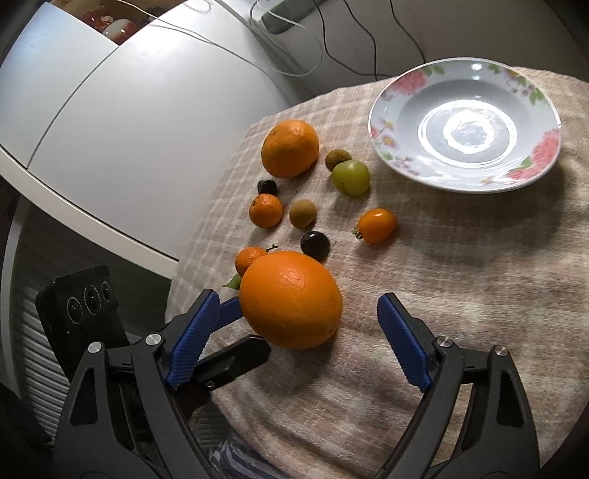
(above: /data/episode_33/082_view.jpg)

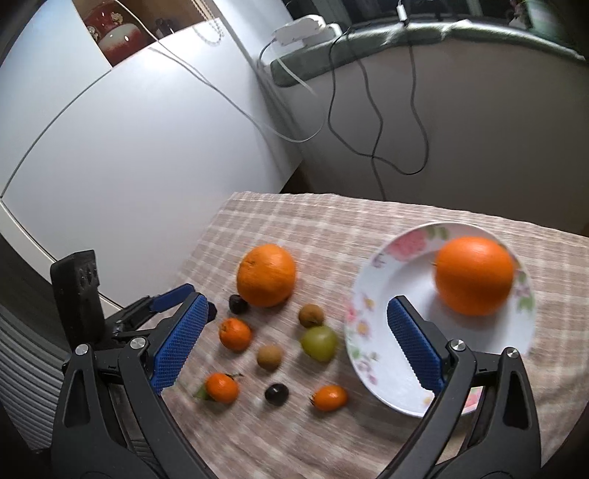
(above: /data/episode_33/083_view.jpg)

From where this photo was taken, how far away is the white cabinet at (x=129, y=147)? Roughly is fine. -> 0.31 m
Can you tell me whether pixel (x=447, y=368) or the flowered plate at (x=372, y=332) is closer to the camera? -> Pixel (x=447, y=368)
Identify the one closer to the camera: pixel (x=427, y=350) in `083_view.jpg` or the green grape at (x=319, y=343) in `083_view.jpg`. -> Pixel (x=427, y=350) in `083_view.jpg`
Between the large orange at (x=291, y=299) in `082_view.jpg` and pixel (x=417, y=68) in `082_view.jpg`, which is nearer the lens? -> The large orange at (x=291, y=299) in `082_view.jpg`
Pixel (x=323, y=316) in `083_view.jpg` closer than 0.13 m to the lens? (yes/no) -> No
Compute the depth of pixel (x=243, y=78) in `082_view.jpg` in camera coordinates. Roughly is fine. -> 0.47 m
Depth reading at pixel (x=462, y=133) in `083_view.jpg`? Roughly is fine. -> 0.36 m
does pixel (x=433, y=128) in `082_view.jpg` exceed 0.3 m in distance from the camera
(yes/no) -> No
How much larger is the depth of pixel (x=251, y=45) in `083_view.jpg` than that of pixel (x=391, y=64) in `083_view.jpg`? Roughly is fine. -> 0.13 m
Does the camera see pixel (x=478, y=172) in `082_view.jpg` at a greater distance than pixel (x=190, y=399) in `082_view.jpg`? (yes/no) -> Yes
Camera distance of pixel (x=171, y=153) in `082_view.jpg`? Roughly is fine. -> 0.39 m
